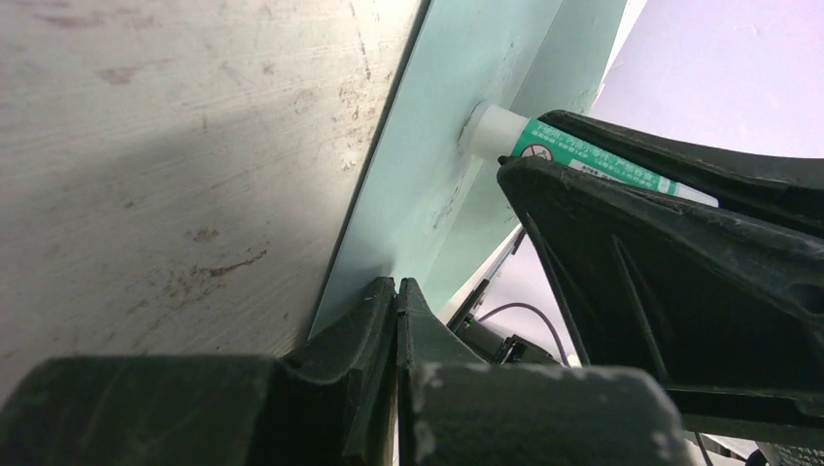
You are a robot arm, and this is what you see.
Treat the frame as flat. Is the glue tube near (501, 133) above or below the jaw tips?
Above

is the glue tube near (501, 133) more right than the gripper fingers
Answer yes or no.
Yes

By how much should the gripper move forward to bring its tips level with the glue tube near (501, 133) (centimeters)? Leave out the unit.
2.8

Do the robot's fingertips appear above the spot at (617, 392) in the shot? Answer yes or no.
Yes

